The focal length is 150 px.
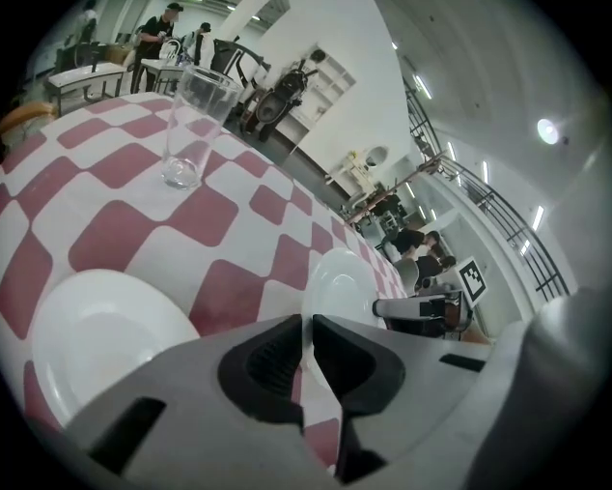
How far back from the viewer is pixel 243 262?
0.166 m

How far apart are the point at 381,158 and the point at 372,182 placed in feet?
2.070

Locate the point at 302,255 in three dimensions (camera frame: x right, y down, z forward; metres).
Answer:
(-0.006, 0.018, 0.245)

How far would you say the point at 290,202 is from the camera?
0.298 m

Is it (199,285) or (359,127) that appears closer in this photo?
(199,285)

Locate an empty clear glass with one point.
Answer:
(195,124)

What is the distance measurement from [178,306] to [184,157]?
0.146 m

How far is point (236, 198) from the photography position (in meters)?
0.203

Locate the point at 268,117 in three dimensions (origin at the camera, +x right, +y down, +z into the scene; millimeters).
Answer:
(-537, -1848, 1683)

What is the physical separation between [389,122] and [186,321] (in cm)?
403.1

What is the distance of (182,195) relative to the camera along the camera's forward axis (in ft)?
0.466

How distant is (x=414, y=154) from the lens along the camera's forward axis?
3.985 m

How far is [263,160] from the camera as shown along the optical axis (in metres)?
0.309

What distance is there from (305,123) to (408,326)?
3072mm

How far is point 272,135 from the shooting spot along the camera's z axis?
2550 mm

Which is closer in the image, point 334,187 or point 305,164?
point 305,164

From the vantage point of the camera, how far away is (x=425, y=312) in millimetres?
146

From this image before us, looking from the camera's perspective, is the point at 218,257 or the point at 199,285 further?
the point at 218,257

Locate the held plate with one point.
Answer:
(341,286)
